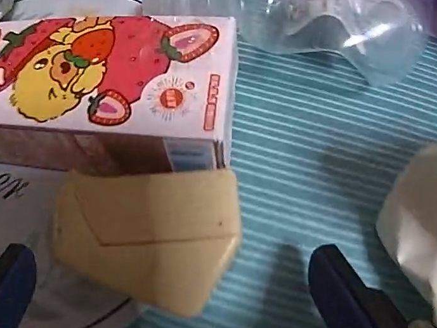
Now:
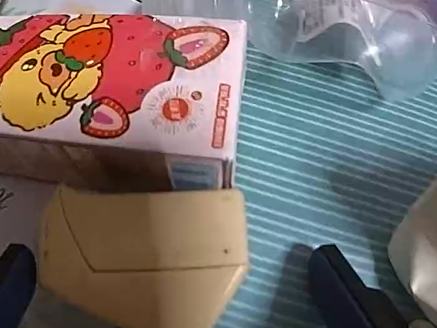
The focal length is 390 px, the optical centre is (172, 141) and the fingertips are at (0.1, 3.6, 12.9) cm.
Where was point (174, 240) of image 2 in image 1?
[172, 216]
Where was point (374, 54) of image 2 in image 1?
[358, 43]
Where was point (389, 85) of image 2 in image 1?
[373, 71]
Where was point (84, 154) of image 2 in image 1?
[91, 141]
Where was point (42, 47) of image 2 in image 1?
[52, 48]
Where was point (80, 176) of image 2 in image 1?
[88, 161]
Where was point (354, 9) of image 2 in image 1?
[338, 2]
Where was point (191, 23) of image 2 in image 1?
[185, 21]
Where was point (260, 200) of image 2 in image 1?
[254, 181]
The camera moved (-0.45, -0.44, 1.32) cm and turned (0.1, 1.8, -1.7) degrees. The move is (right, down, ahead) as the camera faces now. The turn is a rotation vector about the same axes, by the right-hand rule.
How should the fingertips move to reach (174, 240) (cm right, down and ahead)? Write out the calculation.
Same point in image 1: (172, 216)
Lens distortion: too large to triangulate
Estimated depth ~ 10.4 cm
Right of the camera = (x - centre x) * depth / focal length = (174 - 172) * 10.4 / 390 = 0.1 cm
Down from the camera = (y - centre y) * depth / focal length = (240 - 141) * 10.4 / 390 = 2.6 cm
Offset = (right, down, depth) - fingertips = (0.1, 2.6, 10.4) - (0.1, 3.6, 12.9) = (0.0, -1.0, -2.5) cm
Is that point where the fingertips would close? maybe
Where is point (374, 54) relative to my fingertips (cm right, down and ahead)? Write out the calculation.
Same point in image 1: (358, 43)
Lens distortion: too large to triangulate
Estimated depth ~ 13.1 cm
Right of the camera ~ 7.7 cm
Down from the camera ~ -3.3 cm
Offset = (right, down, depth) - fingertips = (7.7, -3.3, 13.1) - (0.1, 3.6, 12.9) = (7.6, -6.9, 0.2) cm
Is that point where the fingertips would close? no
